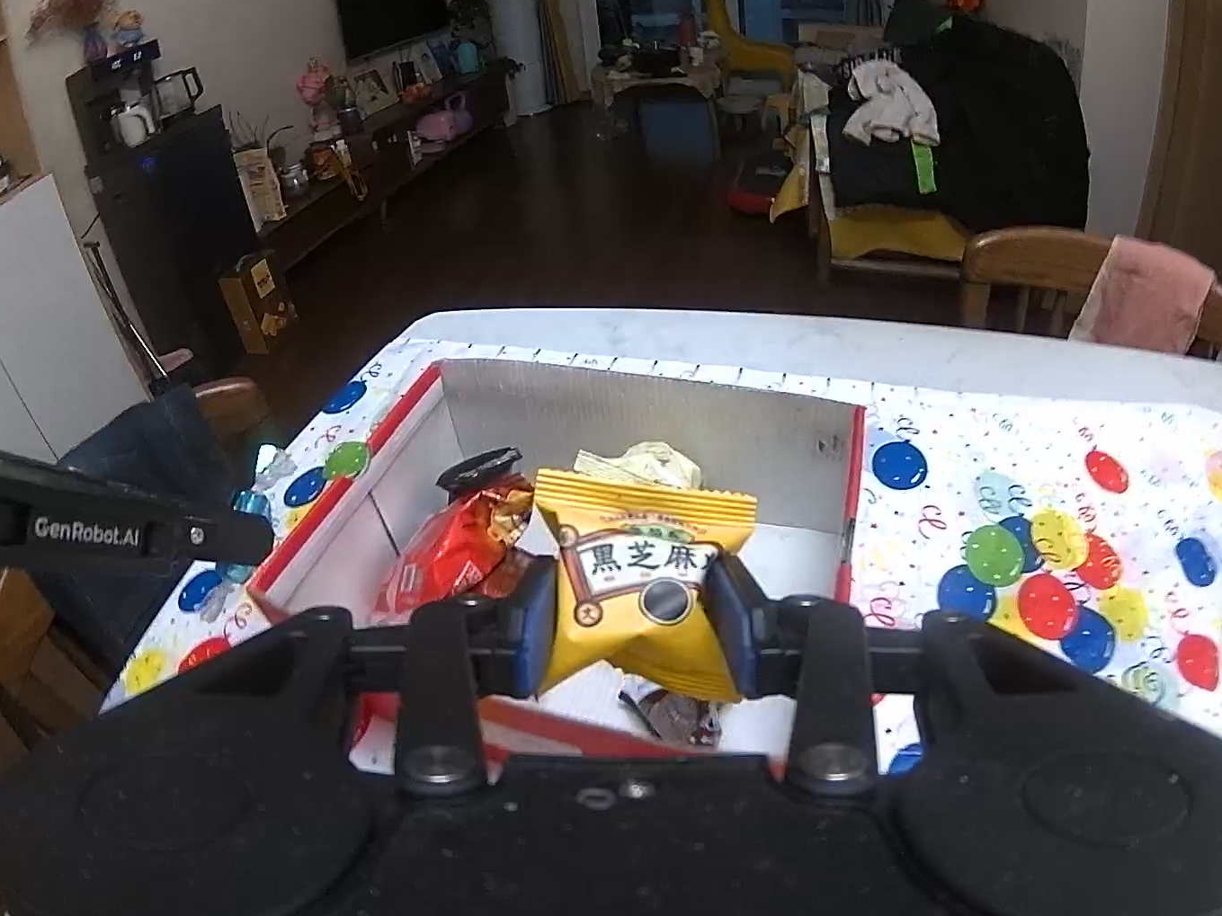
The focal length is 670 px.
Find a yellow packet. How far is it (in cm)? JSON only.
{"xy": [636, 546], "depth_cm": 14.3}
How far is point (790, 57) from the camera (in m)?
4.007
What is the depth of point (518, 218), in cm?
286.5
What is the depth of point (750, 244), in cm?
243.5
